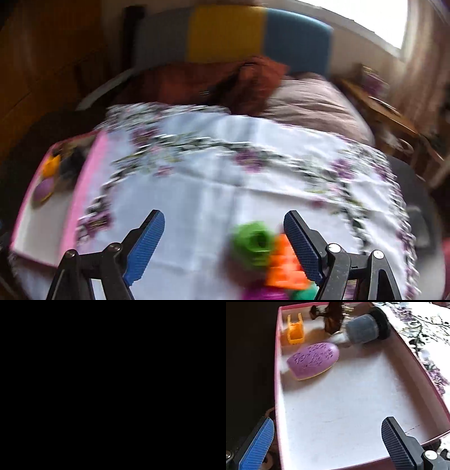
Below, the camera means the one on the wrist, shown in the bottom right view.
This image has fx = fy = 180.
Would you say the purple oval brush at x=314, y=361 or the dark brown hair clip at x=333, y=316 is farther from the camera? The dark brown hair clip.
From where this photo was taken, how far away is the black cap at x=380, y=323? 0.250 m.
